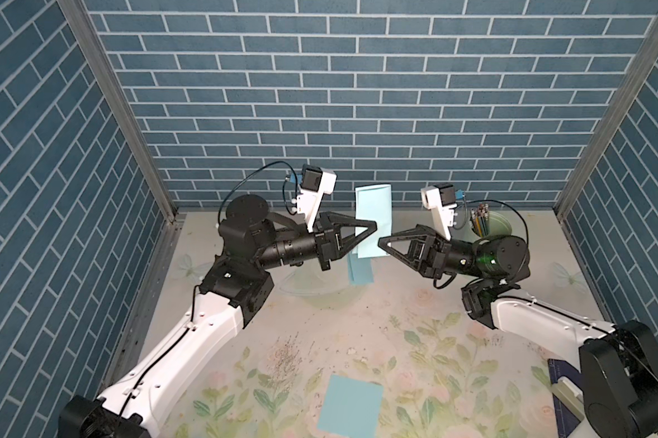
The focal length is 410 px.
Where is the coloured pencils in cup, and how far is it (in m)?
(478, 217), 0.981 m
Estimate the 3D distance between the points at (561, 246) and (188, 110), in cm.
106.5
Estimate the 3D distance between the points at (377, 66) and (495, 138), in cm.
37.3
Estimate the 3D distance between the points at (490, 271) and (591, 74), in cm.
63.3
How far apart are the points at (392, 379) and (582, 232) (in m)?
0.720
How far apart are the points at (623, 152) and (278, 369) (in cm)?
97.4
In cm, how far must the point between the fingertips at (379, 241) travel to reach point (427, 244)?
7.7
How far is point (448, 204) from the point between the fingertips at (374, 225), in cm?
12.2
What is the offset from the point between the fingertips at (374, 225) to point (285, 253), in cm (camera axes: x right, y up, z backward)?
-13.4, -4.2, 4.3
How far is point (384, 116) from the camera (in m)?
1.023
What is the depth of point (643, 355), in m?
0.485
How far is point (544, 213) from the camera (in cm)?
125.5
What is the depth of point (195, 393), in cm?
88.4
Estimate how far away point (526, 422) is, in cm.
85.0
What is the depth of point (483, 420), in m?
0.854
